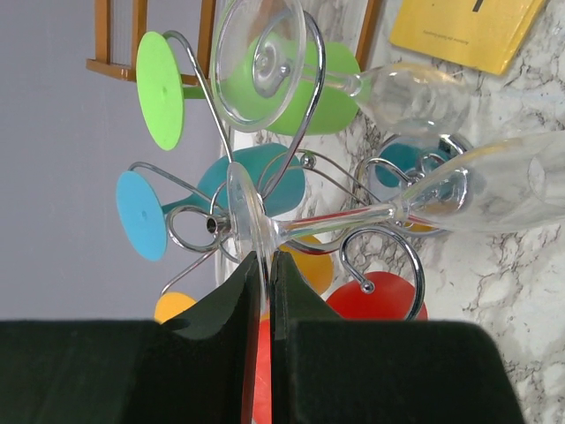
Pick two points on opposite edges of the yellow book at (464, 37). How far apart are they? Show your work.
Physical size ≈ 14.9 cm
Edges: (390, 37), (523, 37)
Apparent size = 523 - 390 = 133 px
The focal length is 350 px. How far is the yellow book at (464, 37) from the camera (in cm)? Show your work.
Depth = focal length * physical size / apparent size = 350 * 14.9 / 133 = 39.2 cm
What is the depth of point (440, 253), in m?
0.458
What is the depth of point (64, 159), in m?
0.530
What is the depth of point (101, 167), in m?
0.575
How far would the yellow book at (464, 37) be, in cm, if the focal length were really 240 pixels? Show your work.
Depth = focal length * physical size / apparent size = 240 * 14.9 / 133 = 26.9 cm
